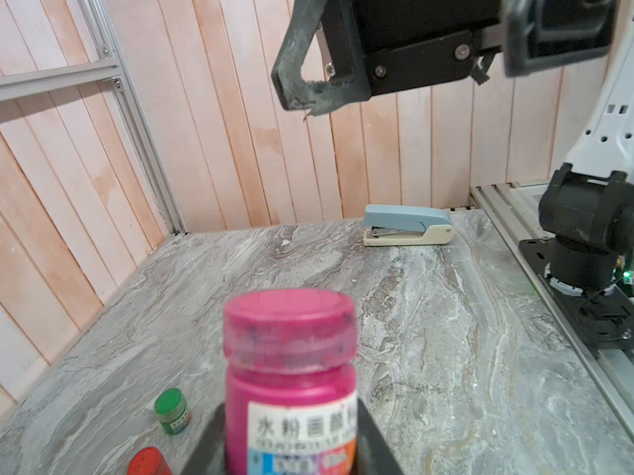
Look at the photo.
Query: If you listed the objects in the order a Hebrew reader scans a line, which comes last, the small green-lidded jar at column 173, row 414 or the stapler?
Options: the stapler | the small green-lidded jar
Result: the small green-lidded jar
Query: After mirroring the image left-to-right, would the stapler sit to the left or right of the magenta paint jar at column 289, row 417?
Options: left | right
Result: left
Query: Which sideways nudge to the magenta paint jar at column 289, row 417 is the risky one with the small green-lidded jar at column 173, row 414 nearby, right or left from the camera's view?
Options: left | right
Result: left
